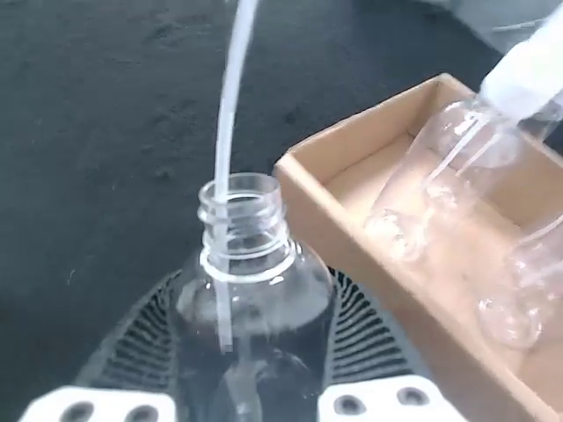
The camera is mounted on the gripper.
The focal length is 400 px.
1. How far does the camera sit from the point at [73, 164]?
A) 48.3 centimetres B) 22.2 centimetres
B) 22.2 centimetres
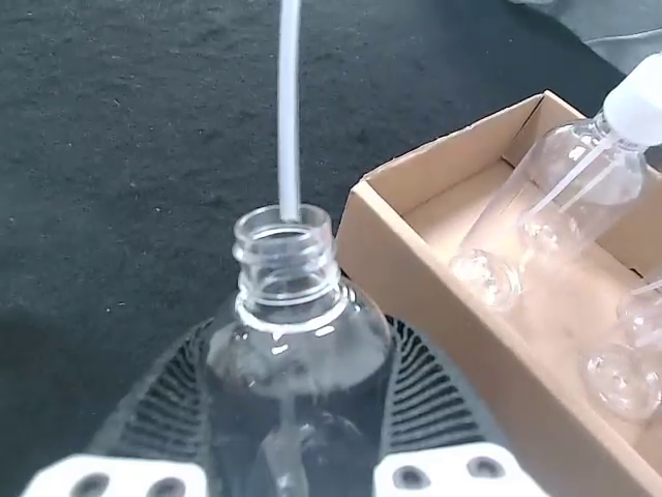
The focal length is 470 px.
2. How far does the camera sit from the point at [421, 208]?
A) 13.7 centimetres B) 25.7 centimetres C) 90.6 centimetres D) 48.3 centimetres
B) 25.7 centimetres
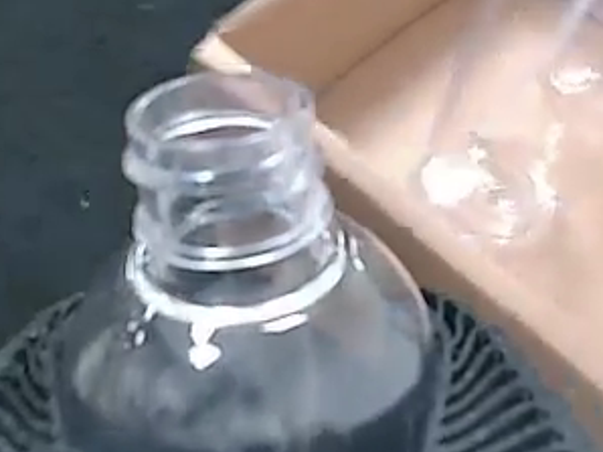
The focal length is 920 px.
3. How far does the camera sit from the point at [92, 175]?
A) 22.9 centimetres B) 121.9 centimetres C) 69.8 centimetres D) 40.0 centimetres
A) 22.9 centimetres
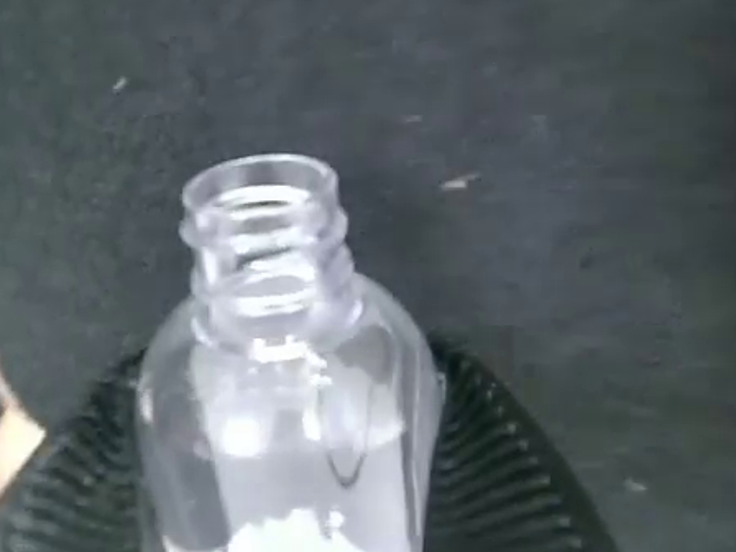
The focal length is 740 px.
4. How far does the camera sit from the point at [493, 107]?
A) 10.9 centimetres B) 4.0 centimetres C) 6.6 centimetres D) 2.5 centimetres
A) 10.9 centimetres
